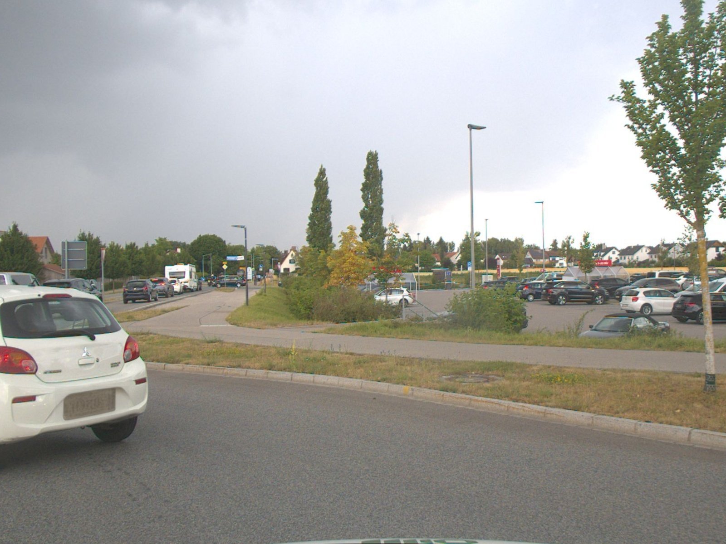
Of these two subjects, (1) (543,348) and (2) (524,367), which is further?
(1) (543,348)

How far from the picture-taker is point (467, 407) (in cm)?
894

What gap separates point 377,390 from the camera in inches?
410

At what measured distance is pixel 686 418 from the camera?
750 cm

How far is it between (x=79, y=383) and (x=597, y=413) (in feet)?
17.1

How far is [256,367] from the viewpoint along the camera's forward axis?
12715 millimetres

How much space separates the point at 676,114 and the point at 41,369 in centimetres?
755

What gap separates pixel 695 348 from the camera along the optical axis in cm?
1396

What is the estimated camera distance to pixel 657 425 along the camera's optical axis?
725 cm

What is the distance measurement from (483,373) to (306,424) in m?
4.42

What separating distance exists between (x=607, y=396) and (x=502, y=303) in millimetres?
14316

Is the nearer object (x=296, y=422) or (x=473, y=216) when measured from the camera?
(x=296, y=422)

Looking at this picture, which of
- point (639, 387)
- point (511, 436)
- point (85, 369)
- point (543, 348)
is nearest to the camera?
point (85, 369)

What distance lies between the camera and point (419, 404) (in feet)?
30.1

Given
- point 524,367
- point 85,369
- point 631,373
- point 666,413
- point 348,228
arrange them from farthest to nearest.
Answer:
1. point 348,228
2. point 524,367
3. point 631,373
4. point 666,413
5. point 85,369

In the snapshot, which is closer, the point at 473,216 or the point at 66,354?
the point at 66,354

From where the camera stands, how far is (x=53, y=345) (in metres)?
5.97

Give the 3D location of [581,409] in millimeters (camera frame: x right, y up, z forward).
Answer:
(2465, -1484, 8221)

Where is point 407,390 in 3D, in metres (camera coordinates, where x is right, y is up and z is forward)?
(0.61, -1.55, 10.04)

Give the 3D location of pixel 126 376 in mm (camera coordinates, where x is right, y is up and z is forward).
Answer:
(-2066, -875, 6470)

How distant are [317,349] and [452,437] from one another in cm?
836

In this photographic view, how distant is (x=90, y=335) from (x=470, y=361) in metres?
7.65

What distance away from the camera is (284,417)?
27.5ft
